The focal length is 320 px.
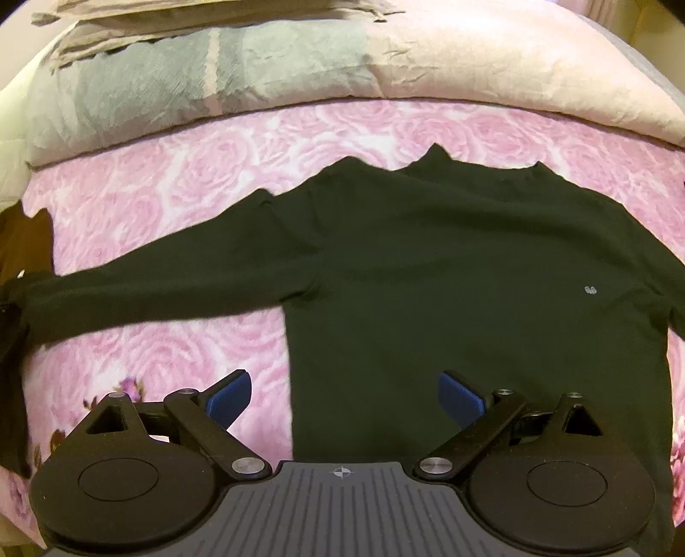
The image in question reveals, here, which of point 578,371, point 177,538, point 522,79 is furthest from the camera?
point 522,79

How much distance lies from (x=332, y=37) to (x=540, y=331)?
1.641 feet

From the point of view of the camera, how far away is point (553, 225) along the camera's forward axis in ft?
1.097

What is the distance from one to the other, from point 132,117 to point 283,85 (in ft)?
0.959

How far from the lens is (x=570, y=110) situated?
1.328ft

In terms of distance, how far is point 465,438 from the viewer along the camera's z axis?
0.217 feet

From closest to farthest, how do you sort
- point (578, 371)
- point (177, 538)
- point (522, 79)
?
point (177, 538), point (578, 371), point (522, 79)

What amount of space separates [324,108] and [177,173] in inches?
9.80

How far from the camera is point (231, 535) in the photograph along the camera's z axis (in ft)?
0.127

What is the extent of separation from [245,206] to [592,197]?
492mm

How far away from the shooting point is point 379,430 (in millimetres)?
263

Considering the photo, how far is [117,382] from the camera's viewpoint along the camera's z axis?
299 mm

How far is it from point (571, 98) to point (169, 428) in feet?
2.267

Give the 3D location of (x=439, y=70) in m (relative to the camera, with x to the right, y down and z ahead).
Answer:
(0.147, -0.348, 0.389)

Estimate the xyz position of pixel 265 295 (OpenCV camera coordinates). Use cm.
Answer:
(-8.0, 0.1, 31.6)

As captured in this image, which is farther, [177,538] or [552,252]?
[552,252]

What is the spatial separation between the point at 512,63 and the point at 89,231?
0.759m

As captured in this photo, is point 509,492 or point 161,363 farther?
point 161,363

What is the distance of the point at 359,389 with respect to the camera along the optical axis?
10.98 inches

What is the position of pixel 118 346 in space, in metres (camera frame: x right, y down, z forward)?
(-0.277, 0.064, 0.316)

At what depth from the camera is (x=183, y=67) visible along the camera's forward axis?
0.384 meters

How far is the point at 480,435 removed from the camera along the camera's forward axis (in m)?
0.067

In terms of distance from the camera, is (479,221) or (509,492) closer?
(509,492)
